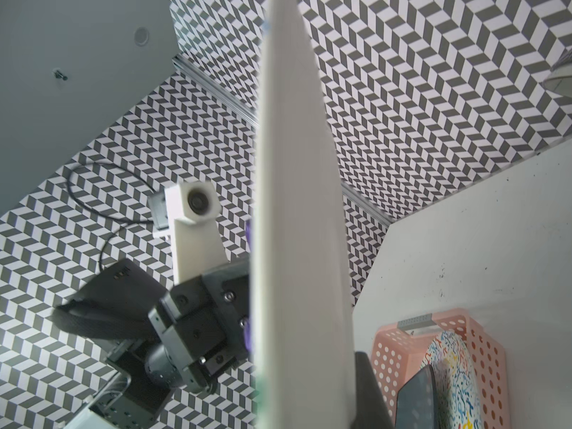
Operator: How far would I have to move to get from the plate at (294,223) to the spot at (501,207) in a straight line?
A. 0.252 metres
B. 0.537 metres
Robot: B
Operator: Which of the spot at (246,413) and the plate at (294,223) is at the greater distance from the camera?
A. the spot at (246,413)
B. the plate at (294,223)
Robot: A
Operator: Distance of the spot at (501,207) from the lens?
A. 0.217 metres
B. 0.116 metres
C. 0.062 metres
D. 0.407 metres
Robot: D
